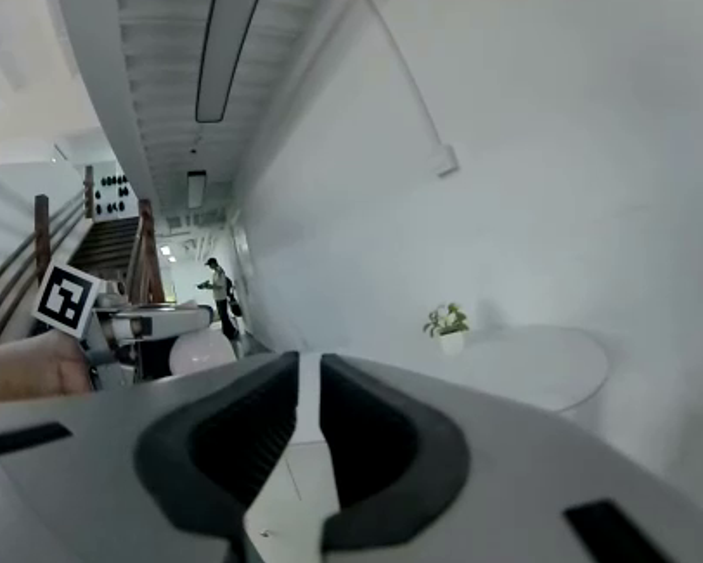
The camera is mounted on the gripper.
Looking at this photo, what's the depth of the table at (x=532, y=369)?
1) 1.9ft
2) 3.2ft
1

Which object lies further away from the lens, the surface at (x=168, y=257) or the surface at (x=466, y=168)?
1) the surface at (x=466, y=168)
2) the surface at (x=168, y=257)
2

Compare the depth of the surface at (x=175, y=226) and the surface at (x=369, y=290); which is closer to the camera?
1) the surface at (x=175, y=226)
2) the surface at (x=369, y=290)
2

